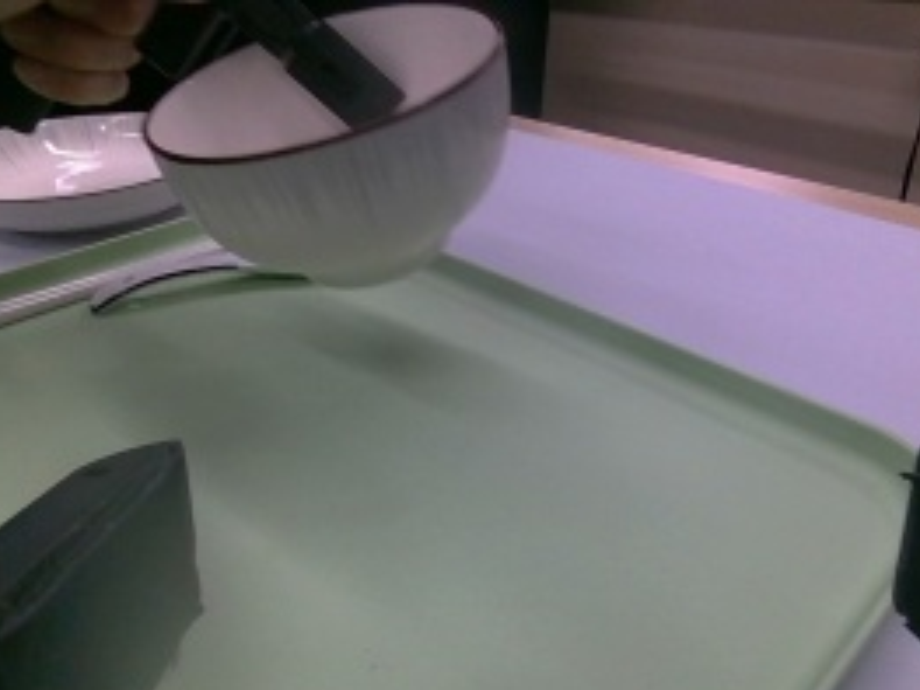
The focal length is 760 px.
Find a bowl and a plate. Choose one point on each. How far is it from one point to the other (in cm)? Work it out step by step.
Bowl: pixel (327, 201), depth ≈ 21.4 cm
Plate: pixel (40, 166), depth ≈ 49.6 cm
Difference in the image plane ≈ 26.6 cm
Depth difference = 49.6 − 21.4 = 28.2 cm
Distance = √(difference in the image plane² + depth difference²) = √(26.6² + 28.2²) = 38.8 cm
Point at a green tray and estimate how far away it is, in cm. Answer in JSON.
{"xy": [547, 534], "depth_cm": 22.9}
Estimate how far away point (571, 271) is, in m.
0.383
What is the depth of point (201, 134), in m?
0.260
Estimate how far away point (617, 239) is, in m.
0.415
